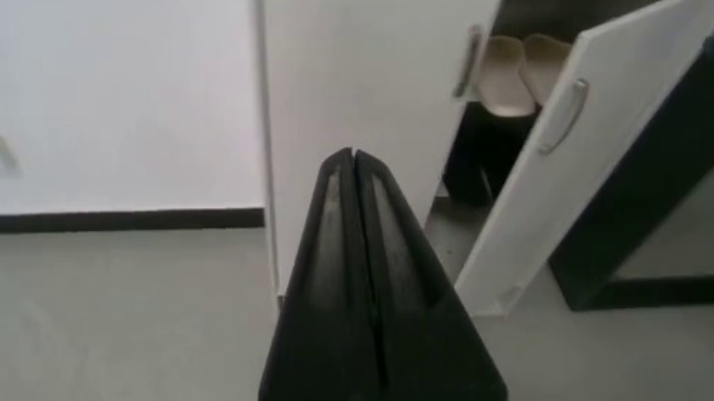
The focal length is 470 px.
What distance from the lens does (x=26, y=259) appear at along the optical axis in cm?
100.3

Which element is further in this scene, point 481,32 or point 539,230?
point 539,230

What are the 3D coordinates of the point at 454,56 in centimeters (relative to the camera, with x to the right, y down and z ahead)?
(10.5, -15.8, 51.5)

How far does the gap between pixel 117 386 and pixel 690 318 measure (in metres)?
1.233

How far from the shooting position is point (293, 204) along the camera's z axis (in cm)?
66.3

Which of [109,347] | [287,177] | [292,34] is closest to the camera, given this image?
[292,34]

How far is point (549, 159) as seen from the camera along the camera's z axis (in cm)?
54.2

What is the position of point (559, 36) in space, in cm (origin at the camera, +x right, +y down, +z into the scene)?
(31.2, -25.7, 74.8)

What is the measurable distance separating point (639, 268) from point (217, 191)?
89.2 centimetres

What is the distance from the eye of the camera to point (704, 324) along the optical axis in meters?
1.121

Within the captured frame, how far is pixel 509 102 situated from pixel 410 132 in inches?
5.63

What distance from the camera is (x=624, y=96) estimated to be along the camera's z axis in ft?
1.764

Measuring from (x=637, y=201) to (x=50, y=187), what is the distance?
1145 mm

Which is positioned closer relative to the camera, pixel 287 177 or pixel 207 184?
pixel 287 177

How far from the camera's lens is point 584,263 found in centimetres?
100.4

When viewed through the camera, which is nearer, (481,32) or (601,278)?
(481,32)

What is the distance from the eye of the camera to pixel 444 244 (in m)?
0.995

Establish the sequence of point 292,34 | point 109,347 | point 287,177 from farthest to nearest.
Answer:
point 109,347 → point 287,177 → point 292,34

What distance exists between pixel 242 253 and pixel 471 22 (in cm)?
76.8

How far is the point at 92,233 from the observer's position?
1.060 metres

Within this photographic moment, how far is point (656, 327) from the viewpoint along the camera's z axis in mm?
1101

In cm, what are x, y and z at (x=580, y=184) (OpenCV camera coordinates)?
(30.5, -2.3, 67.0)

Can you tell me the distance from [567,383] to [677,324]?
1.059ft
